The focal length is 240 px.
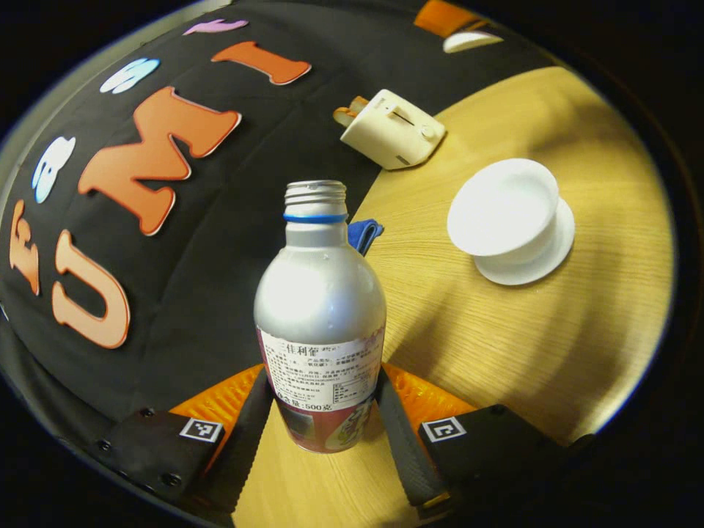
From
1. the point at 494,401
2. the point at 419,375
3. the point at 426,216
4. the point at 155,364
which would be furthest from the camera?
the point at 155,364

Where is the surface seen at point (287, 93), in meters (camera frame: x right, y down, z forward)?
(-0.128, -0.445, 0.385)

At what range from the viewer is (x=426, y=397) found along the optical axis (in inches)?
3.76

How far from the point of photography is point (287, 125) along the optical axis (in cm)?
43.0

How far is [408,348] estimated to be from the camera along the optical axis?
179mm

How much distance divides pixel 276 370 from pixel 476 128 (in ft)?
1.32

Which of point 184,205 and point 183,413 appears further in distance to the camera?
point 184,205

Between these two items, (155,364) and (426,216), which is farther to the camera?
(155,364)

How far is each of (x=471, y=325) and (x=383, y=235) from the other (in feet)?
0.75

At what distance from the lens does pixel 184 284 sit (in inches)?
14.80

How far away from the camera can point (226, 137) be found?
1.233 ft

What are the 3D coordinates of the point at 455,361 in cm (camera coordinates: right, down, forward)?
(7.2, 7.3, 13.6)

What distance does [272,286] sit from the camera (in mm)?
89

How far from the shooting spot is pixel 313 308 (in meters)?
0.08

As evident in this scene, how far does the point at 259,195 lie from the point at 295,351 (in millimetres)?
433

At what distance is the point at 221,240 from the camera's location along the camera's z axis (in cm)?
40.6

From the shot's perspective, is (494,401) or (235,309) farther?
(235,309)

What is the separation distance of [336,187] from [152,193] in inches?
18.18

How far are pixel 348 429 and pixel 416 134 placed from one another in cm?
42.0

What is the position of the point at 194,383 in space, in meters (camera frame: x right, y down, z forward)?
(-0.360, 0.326, 0.392)

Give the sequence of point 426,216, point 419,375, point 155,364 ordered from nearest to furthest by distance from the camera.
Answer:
1. point 419,375
2. point 426,216
3. point 155,364

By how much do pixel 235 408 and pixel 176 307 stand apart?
0.42 m

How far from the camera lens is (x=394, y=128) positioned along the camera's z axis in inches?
12.42
